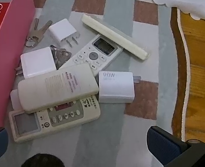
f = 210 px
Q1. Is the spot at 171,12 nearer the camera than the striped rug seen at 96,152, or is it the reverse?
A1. striped rug seen at 96,152

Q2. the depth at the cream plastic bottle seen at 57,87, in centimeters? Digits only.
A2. 33.9

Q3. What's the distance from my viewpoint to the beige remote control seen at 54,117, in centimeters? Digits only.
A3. 33.9

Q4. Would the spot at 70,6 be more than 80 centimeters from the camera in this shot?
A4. No

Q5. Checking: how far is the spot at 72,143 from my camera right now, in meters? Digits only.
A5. 0.334

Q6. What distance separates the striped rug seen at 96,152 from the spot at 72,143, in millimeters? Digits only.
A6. 41

